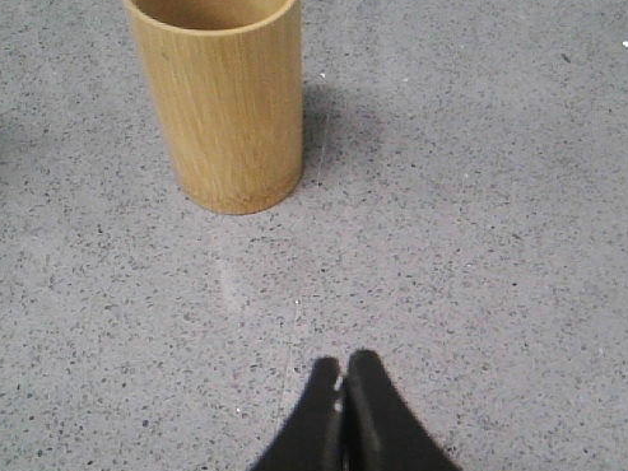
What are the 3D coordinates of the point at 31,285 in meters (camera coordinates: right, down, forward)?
(-0.151, 0.027, 0.345)

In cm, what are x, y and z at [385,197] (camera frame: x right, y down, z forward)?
(4.4, -2.3, 38.3)

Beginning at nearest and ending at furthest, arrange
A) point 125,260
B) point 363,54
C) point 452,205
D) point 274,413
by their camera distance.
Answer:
point 274,413, point 125,260, point 452,205, point 363,54

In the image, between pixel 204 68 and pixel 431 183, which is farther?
pixel 431 183

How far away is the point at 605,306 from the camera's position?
0.341 meters

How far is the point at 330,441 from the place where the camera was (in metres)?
0.084

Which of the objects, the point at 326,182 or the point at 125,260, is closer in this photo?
the point at 125,260

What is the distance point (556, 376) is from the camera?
1.044ft

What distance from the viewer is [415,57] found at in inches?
18.04

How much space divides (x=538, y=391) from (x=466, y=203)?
12.1cm

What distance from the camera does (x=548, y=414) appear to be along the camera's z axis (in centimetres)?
30.7

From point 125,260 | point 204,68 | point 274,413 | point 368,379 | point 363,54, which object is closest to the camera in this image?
point 368,379

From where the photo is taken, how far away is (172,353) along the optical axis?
1.063ft

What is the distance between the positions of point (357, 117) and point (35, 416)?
10.17 inches

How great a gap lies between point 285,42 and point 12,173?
20.1cm

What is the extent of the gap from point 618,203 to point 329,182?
180 mm

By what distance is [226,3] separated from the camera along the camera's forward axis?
32.6 centimetres

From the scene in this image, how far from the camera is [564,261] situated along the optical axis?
358 mm

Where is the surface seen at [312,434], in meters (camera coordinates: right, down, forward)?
(0.000, 0.027, 0.085)

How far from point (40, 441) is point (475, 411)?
20.6 centimetres

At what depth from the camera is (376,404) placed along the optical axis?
93 mm

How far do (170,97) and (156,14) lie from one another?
0.055 metres

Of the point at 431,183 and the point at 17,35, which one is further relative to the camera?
the point at 17,35
